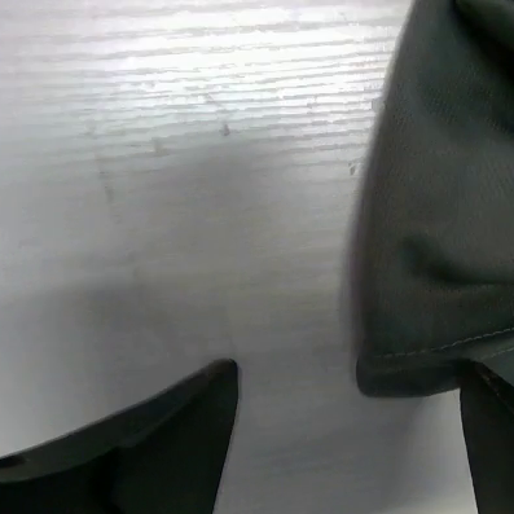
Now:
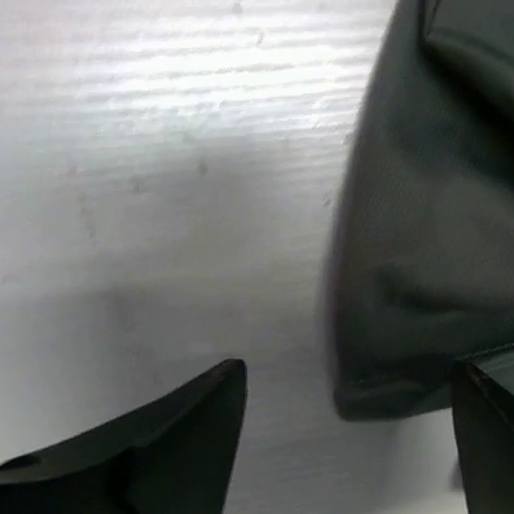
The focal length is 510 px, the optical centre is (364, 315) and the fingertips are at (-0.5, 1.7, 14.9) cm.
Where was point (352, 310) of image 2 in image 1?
[379, 280]
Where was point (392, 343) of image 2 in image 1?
[418, 317]
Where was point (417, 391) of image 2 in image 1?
[443, 367]
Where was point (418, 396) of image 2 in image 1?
[444, 373]
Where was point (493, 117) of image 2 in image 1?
out of view
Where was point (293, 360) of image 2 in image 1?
[314, 338]
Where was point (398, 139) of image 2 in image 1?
[429, 100]
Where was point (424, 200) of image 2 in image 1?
[453, 166]
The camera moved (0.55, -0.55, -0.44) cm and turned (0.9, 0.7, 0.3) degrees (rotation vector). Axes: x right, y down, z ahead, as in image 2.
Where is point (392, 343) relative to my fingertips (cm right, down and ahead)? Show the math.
In image 1: (418, 317)
Lens distortion: small
Without the rotation = (418, 317) rotated by (-0.9, -0.7, -0.3) degrees = (412, 325)
Disparity in x = 412 - 392 = 20 px
Pixels from centre = 412 - 364 = 48 px
Depth = (focal length * move right - pixels from centre * move ahead) / disparity = (510 * 0.55 - 48 * (-0.44)) / 20 = (280.5 - (-21.12)) / 20 = 301.62 / 20 = 15.1 cm
Right of the camera = (x - centre x) * depth / focal length = (392 - 364) * 15.1 / 510 = 0.8 cm
Down from the camera = (y - centre y) * depth / focal length = (343 - 315) * 15.1 / 510 = 0.8 cm
From the fingertips = (right, down, depth) - fingertips = (0.8, 0.8, 15.1) - (-0.5, 1.7, 14.9) = (1.3, -0.9, 0.2) cm
Would the fingertips close on that exact spot? maybe
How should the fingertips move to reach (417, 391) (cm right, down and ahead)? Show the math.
In image 1: (443, 367)
Lens distortion: small
Without the rotation = (443, 367) rotated by (-0.9, -0.7, -0.3) degrees = (437, 375)
Disparity in x = 437 - 417 = 20 px
Pixels from centre = 437 - 364 = 73 px
Depth = (focal length * move right - pixels from centre * move ahead) / disparity = (510 * 0.55 - 73 * (-0.44)) / 20 = (280.5 - (-32.12)) / 20 = 312.62 / 20 = 15.6 cm
Right of the camera = (x - centre x) * depth / focal length = (417 - 364) * 15.6 / 510 = 1.6 cm
Down from the camera = (y - centre y) * depth / focal length = (391 - 315) * 15.6 / 510 = 2.3 cm
From the fingertips = (right, down, depth) - fingertips = (1.6, 2.3, 15.6) - (-0.5, 1.7, 14.9) = (2.1, 0.6, 0.7) cm
Would the fingertips close on that exact spot? maybe
